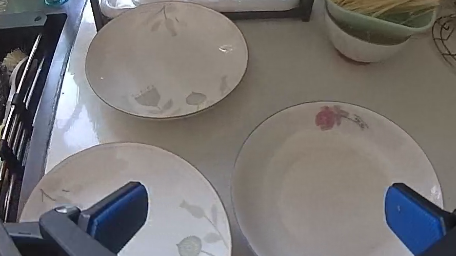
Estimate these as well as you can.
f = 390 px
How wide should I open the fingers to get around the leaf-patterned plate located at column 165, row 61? Around 18.4 cm across.
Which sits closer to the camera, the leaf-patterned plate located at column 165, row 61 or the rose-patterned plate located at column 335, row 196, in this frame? I'd say the rose-patterned plate.
